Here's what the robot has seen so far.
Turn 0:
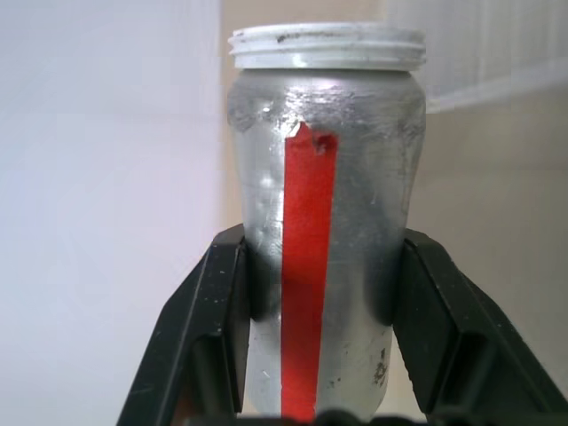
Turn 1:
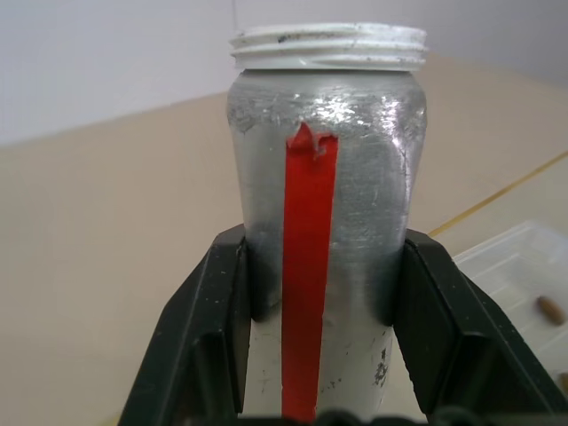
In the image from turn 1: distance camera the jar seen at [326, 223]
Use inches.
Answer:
2.7 in
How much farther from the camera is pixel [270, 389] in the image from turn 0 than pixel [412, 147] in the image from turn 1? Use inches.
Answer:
0.9 in
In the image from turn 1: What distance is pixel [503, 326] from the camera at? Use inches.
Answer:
2.5 in
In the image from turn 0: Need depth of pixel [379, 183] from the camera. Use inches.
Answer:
2.7 in
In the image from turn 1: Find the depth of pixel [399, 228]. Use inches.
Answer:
3.0 in
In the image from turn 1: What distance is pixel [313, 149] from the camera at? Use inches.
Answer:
2.5 in
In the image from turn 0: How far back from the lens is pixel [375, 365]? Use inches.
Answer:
3.5 in
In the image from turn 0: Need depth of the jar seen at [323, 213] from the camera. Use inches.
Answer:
2.7 in
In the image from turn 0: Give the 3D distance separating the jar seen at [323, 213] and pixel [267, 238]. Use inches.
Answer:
0.5 in
